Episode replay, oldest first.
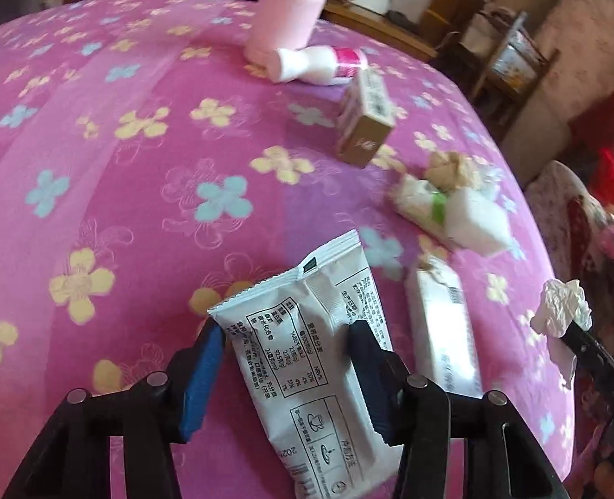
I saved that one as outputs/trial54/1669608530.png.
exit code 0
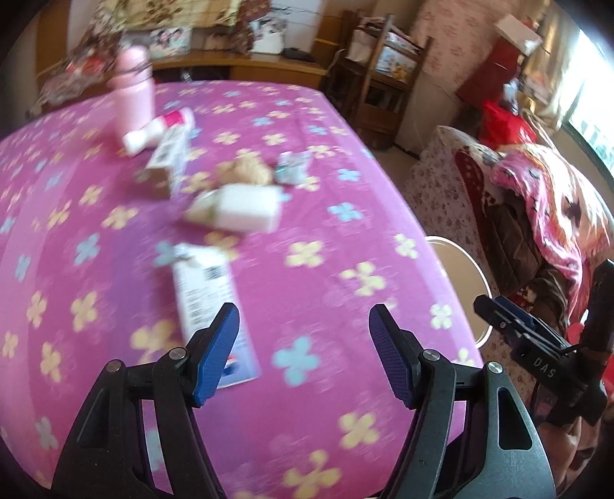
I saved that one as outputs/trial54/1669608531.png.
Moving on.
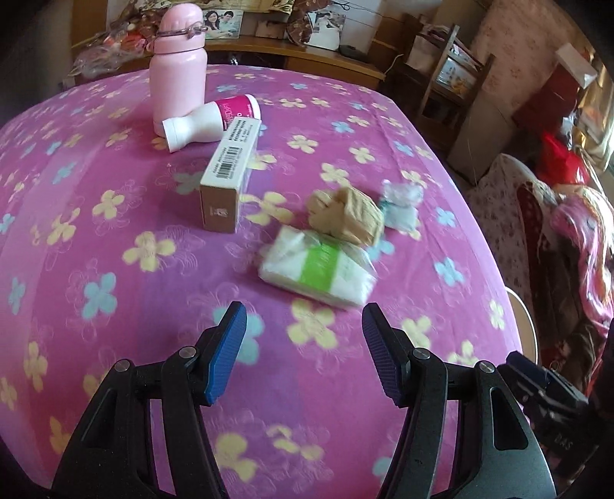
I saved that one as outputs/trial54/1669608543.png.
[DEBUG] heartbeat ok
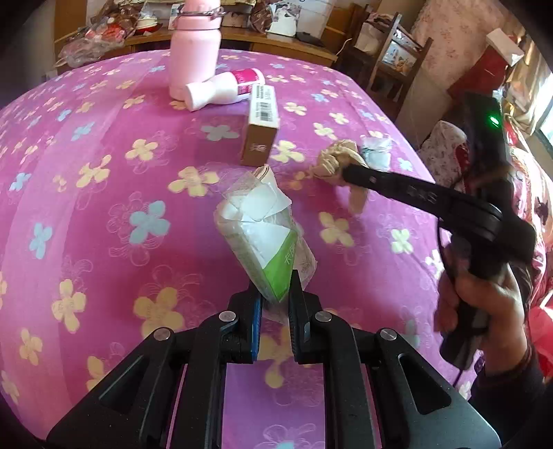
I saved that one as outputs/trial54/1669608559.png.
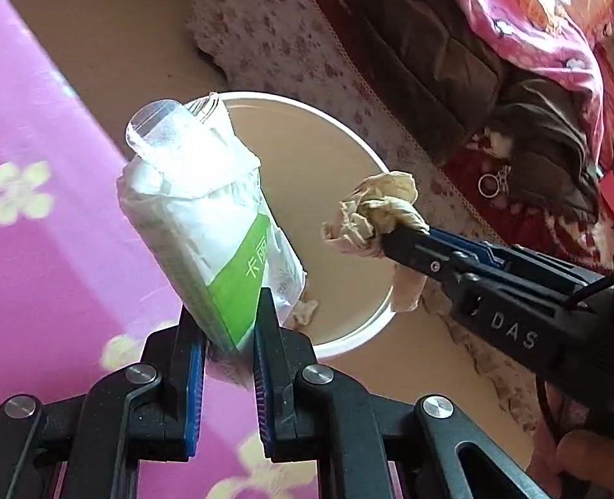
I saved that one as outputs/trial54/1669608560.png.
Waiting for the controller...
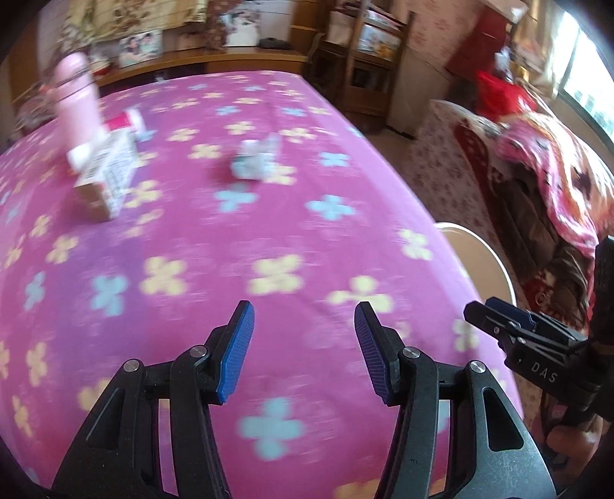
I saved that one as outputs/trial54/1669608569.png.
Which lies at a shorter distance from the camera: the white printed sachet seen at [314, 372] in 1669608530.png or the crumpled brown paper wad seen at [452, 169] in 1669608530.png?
white printed sachet
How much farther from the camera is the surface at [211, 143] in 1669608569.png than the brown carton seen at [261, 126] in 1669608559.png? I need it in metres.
0.093
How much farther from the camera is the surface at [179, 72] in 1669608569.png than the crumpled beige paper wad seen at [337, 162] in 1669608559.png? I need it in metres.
0.705
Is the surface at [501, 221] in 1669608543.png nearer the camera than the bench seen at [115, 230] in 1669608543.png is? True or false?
False.
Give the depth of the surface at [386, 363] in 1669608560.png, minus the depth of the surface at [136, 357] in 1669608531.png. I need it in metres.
0.588
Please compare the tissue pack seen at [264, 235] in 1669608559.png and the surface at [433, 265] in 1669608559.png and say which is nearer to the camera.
tissue pack seen at [264, 235] in 1669608559.png
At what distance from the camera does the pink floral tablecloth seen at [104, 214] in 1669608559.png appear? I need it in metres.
0.139
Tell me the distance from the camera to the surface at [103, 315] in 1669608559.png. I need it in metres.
0.103
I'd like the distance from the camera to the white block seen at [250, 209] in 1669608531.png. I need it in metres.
0.206
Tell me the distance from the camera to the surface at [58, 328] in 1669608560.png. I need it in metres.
0.138
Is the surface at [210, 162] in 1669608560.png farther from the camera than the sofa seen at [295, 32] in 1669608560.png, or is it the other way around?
sofa seen at [295, 32] in 1669608560.png
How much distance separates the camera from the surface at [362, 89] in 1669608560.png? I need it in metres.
0.602
